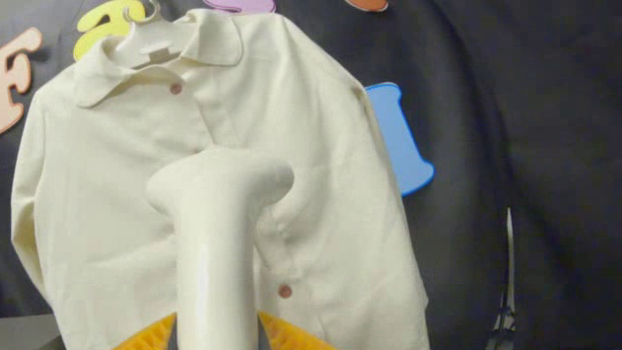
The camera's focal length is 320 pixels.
[request] Checking: how far is the shirt at pixel column 114, row 195 from my camera right now (cm)? Leave out the unit.
[reply] 28.6
[request] Between the garment steamer at pixel column 213, row 274 and the spot at pixel column 20, row 330, what's closest to the camera?
[reply] garment steamer at pixel column 213, row 274
[request] From where this photo was taken, how far away is the spot at pixel column 364, row 212 (cm)? Leave out the unit.
[reply] 33.9
[request] Kindly provide the distance between the garment steamer at pixel column 213, row 274 and the shirt at pixel column 114, row 195. Give it in cm. Leave out the unit.
[reply] 23.5
[request] I want to know how far the spot at pixel column 364, row 212 is from the spot at pixel column 446, row 296. Give it in cm. Leave out the unit.
[reply] 52.7
[request] What's the camera depth reading for the spot at pixel column 241, row 44 (cm)? Leave out the unit.
[reply] 37.6
[request] camera to the spot at pixel column 477, row 166 distance pls
Give it in cm. Leave out the unit.
[reply] 75.6
[request] The spot at pixel column 327, row 159 or the spot at pixel column 446, row 296: which one is nearer the camera?
[reply] spot at pixel column 327, row 159
